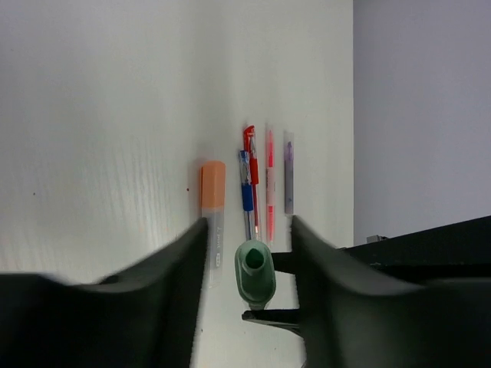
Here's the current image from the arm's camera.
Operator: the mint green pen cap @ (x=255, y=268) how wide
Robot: 0.017 meters
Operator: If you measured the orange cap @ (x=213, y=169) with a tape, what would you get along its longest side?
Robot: 0.041 meters
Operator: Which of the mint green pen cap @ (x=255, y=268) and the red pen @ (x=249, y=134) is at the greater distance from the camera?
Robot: the red pen
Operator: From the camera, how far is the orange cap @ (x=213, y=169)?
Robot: 0.269 meters
